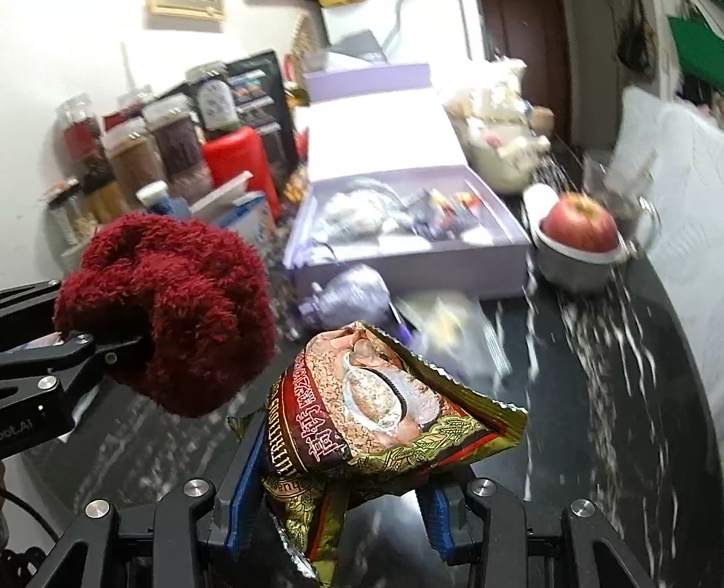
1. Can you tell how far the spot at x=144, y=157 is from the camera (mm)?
325 mm
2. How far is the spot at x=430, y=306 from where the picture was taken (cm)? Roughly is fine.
28 cm
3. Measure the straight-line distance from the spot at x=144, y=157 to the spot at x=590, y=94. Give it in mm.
3783 mm
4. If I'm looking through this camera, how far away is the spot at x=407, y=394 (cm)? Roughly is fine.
8 cm
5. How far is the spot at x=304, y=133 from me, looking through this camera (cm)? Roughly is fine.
60 cm
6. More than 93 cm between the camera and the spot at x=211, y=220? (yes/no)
No
